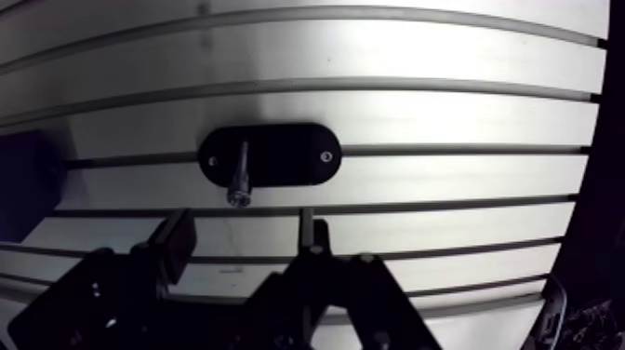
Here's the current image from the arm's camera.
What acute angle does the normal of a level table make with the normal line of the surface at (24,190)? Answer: 88°
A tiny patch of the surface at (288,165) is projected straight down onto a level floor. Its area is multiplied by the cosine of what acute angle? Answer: 2°
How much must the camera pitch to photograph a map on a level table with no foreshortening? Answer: 25°
